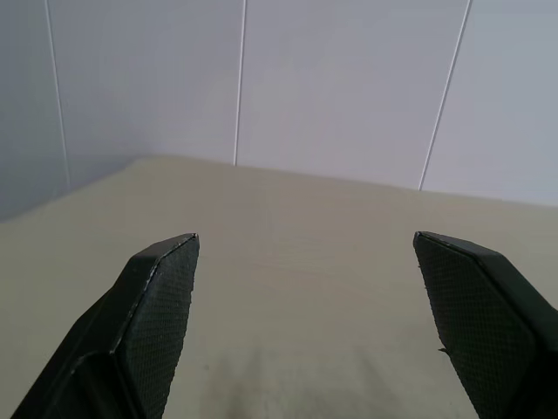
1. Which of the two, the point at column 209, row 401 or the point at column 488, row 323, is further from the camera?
point at column 209, row 401
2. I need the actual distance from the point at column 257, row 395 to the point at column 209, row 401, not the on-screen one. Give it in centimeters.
2.7
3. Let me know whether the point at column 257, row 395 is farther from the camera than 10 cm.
Yep
